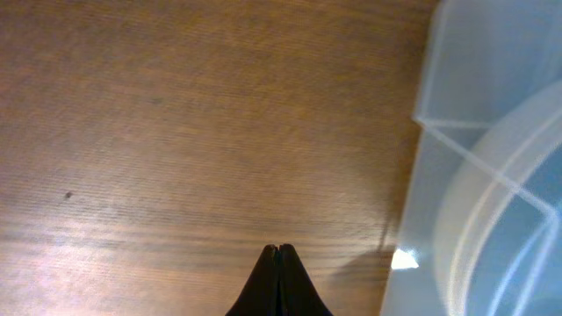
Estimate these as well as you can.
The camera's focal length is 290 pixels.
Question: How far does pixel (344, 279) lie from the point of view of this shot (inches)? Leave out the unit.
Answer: 8.1

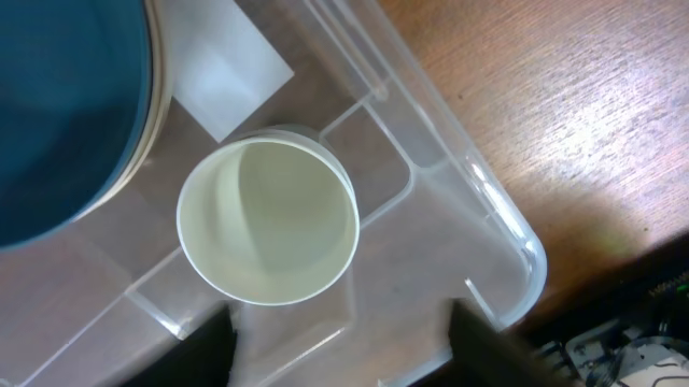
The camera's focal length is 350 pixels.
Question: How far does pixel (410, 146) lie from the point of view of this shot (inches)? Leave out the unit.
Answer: 10.0

